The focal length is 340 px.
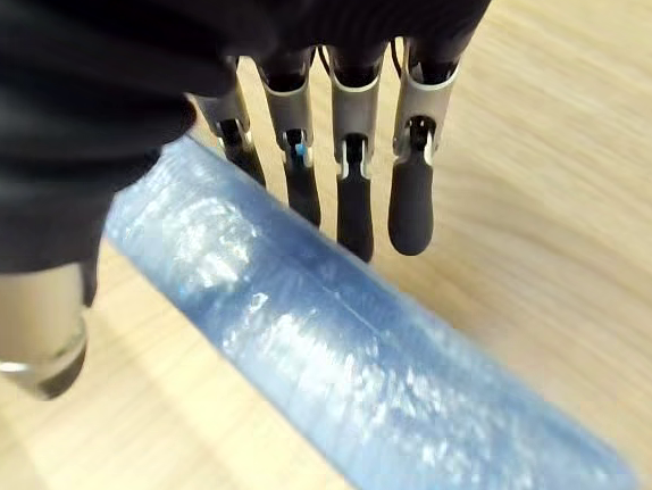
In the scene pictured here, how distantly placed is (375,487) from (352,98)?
109 mm

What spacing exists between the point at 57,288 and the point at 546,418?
116mm

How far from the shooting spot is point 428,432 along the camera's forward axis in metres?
0.084

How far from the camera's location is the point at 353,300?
0.094m

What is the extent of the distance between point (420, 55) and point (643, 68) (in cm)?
7.7

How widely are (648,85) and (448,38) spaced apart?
7.8 cm

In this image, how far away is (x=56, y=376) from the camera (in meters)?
0.077

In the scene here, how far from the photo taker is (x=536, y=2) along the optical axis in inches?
4.46

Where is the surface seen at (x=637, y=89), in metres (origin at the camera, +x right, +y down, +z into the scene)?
(0.094, -0.047, 0.105)

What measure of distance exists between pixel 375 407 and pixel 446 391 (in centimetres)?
1.9

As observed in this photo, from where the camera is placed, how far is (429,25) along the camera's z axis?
66mm

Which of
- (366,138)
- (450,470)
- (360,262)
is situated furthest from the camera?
(366,138)

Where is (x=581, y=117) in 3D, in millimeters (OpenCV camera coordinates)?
(82, -41, 112)

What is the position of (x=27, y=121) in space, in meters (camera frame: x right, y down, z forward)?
(-0.036, -0.015, 0.040)

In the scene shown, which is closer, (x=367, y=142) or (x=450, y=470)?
(x=450, y=470)

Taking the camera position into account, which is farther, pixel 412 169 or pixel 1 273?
pixel 412 169

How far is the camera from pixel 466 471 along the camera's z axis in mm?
81

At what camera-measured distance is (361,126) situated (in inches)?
4.73

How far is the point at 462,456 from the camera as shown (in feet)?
0.269

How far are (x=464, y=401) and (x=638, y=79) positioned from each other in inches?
4.29

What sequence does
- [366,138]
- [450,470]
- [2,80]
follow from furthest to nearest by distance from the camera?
[366,138], [450,470], [2,80]

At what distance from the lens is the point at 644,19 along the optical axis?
0.341 ft
